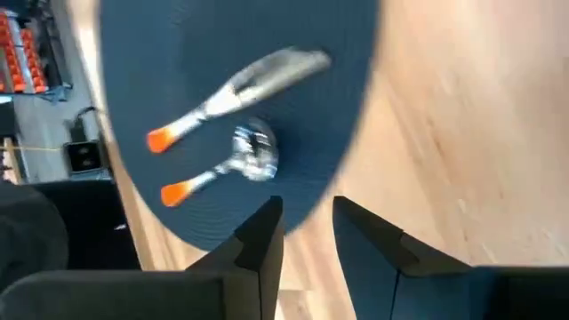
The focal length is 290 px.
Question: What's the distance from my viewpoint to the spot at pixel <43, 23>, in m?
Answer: Measured from the camera, the spot at pixel <43, 23> is 2.764 m away.

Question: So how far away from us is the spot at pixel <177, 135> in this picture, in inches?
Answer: The distance from the camera to the spot at pixel <177, 135> is 10.7 in.

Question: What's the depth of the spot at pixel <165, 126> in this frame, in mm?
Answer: The distance from the camera to the spot at pixel <165, 126> is 292 mm.

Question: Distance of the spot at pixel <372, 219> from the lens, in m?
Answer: The range from the camera to the spot at pixel <372, 219> is 0.084 m.

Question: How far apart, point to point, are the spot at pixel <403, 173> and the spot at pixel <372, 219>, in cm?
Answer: distance from the spot at pixel <403, 173> to the spot at pixel <372, 219> is roughly 6.8 cm

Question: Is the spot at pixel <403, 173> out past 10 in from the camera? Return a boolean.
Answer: false

